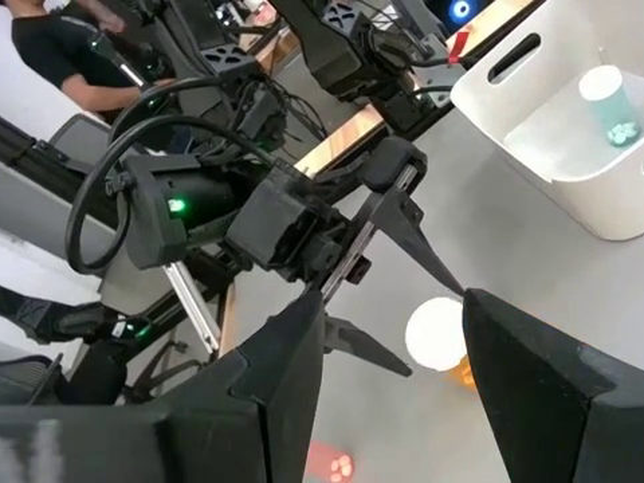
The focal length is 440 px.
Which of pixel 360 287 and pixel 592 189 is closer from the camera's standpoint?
pixel 592 189

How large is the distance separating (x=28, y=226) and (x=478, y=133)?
4.061 m

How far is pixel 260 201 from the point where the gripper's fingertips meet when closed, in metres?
0.167

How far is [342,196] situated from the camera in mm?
574

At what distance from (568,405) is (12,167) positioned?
0.615 meters

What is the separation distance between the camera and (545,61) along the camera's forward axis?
381mm

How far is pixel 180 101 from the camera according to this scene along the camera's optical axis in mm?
341

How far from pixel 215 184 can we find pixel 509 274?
9.15 inches

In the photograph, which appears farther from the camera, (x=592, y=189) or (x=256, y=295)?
(x=256, y=295)

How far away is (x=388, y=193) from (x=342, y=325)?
96mm

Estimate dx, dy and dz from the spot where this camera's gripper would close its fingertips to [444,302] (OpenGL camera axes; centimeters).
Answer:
(5.9, -2.1, -16.5)

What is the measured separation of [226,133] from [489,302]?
24.5cm

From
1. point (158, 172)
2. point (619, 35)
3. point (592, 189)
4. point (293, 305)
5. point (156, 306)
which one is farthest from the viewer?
point (156, 306)

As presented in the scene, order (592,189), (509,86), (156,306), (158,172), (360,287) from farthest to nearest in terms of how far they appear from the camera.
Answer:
(156,306) → (360,287) → (509,86) → (158,172) → (592,189)

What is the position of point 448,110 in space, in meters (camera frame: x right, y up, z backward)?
(0.154, 0.158, -0.513)

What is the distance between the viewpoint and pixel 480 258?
0.362 metres

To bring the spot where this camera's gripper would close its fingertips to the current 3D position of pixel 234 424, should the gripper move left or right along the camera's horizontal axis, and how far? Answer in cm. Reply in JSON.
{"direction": "left", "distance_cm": 2.9}

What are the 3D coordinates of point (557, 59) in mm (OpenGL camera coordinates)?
(218, 168, -382)

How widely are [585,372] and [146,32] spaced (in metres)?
0.376

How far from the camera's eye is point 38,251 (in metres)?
3.655

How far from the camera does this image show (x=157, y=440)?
36 millimetres

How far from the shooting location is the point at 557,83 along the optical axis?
1.293 feet

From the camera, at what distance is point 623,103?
0.970ft

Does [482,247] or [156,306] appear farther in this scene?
[156,306]

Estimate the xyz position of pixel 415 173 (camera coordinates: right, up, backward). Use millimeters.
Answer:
(62, 45, -284)

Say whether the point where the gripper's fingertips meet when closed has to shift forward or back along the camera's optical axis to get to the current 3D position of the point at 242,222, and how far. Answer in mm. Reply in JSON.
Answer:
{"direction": "forward", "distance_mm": 156}

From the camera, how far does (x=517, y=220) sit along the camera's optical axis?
1.167 ft
